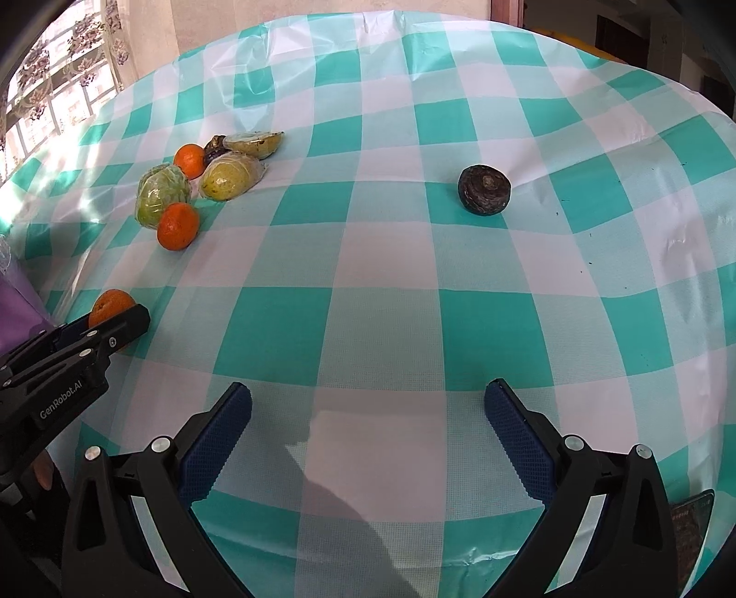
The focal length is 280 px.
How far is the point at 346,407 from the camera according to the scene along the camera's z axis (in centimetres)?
11.6

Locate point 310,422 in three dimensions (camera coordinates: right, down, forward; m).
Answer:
(-0.026, 0.050, 0.113)

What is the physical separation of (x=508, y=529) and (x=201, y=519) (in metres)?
0.13

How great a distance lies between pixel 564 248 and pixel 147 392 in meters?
0.28

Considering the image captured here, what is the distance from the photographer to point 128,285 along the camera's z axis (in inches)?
6.73

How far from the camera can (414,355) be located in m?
0.13

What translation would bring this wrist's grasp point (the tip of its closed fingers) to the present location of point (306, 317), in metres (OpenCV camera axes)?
(-0.034, -0.030, 0.015)

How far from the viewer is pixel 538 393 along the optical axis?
0.367ft

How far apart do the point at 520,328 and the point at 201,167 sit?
1.122 feet

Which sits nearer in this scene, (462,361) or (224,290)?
(462,361)

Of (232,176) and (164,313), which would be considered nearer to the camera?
(164,313)

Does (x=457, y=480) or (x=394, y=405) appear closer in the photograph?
(x=457, y=480)

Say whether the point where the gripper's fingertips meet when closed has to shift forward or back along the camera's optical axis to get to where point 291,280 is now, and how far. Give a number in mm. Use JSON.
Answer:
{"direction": "forward", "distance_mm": 30}

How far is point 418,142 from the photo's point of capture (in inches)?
9.29

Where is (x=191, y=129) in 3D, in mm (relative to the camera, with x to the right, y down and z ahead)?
(-250, -245, 280)

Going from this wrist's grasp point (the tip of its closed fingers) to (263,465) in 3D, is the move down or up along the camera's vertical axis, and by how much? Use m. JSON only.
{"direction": "down", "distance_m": 0.032}

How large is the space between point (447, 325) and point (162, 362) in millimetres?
162

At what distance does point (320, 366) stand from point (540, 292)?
0.13 meters

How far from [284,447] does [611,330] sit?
190mm

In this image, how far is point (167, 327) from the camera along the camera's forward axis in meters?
0.14

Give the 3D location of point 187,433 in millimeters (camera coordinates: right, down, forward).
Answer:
(-57, 40, 68)

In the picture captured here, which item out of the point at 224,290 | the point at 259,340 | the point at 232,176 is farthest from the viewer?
the point at 232,176

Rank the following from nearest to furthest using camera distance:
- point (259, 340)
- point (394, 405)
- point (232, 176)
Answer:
point (394, 405), point (259, 340), point (232, 176)

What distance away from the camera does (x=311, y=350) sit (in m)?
0.13

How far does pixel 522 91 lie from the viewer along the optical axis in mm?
200

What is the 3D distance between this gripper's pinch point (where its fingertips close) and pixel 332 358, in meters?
0.02

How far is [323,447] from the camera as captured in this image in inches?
4.18
